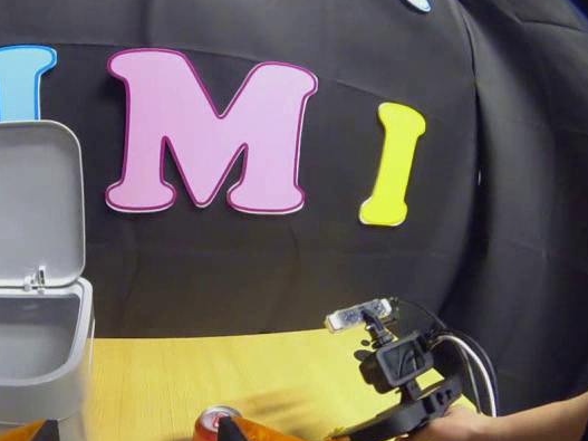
distance from camera to the spot at (344,277):
813 millimeters
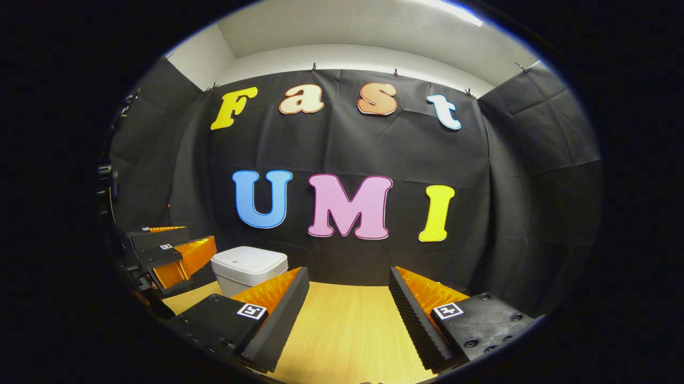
distance from camera to the spot at (367,227):
722 millimeters
